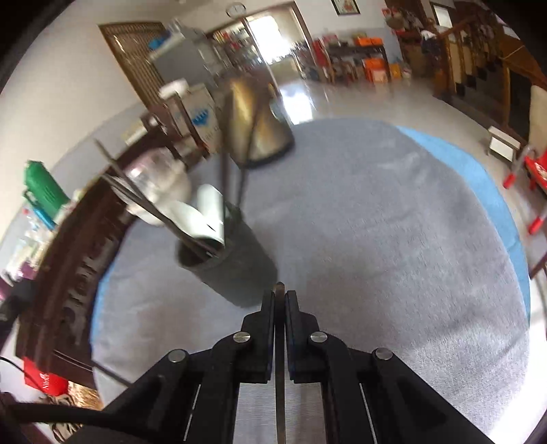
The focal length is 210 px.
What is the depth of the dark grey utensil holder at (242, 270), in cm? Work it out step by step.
Physical span ≈ 6.6 cm
Edges: (205, 283), (258, 242)
Apparent span = √((258 - 205)² + (283 - 242)²) = 67 px
Distance from the camera = focal length × physical span / apparent span = 210 × 6.6 / 67 = 20.7 cm
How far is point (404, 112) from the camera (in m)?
1.574
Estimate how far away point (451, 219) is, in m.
0.200
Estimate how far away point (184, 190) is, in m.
0.440
